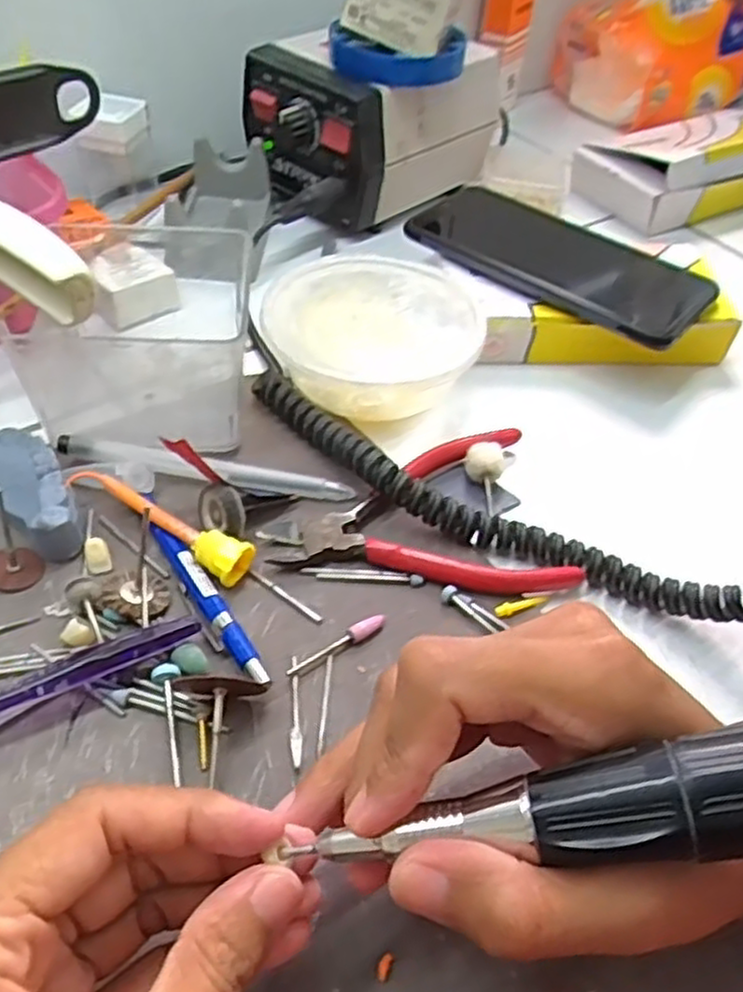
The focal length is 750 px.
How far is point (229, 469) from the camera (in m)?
0.318
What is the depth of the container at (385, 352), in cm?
37.0
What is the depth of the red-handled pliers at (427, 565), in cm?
32.0
